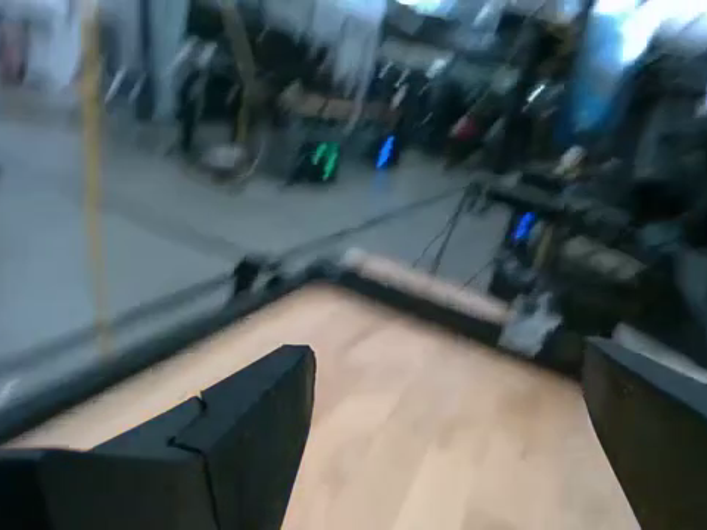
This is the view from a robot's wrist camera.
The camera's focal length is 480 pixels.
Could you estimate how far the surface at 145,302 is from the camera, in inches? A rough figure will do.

87

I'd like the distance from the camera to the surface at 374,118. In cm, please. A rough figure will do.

542

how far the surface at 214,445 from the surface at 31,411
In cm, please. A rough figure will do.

36

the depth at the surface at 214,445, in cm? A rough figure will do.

6

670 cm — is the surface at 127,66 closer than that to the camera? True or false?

True

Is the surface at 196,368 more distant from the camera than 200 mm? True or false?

True

